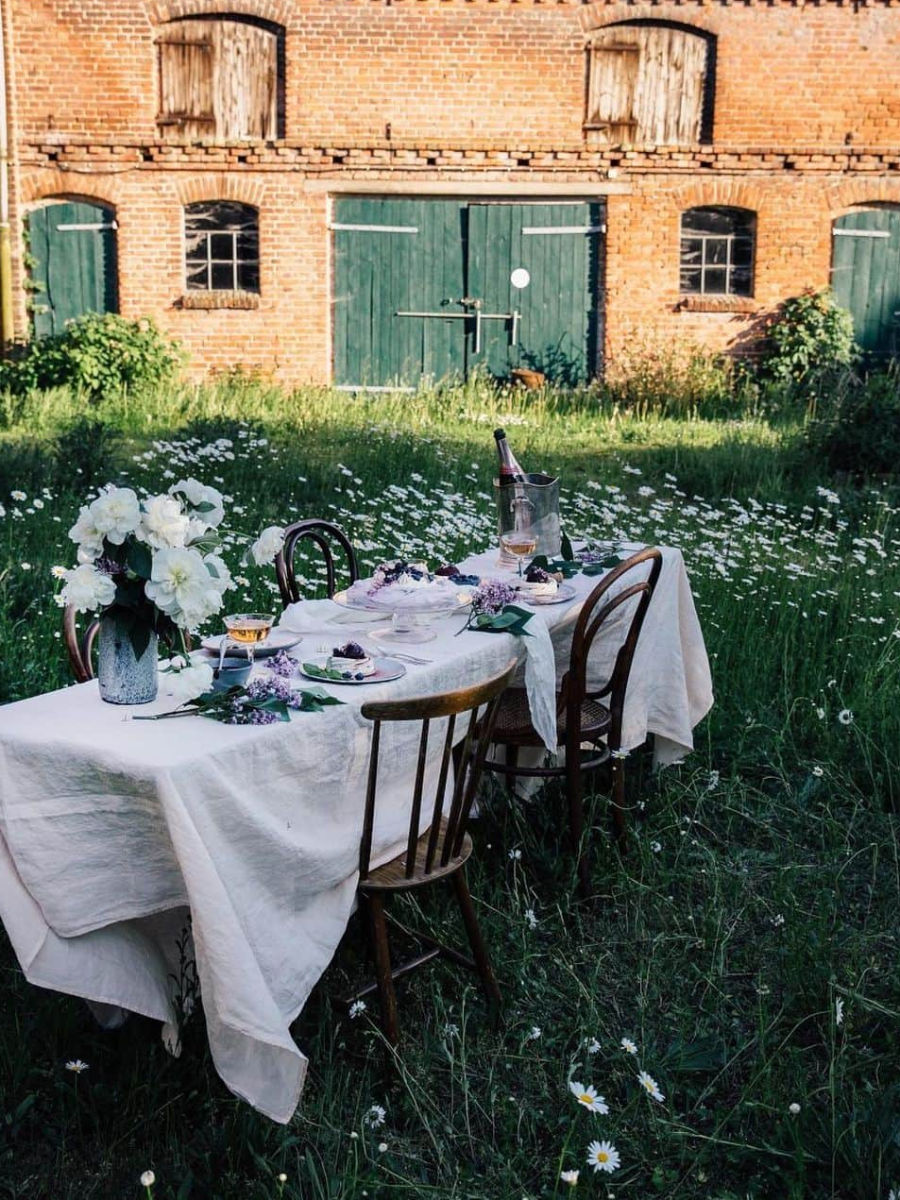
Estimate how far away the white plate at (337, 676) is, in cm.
347.1
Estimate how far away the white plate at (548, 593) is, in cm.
439.5
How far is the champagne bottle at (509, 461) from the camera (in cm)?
488.3
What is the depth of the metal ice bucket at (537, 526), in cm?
492.2
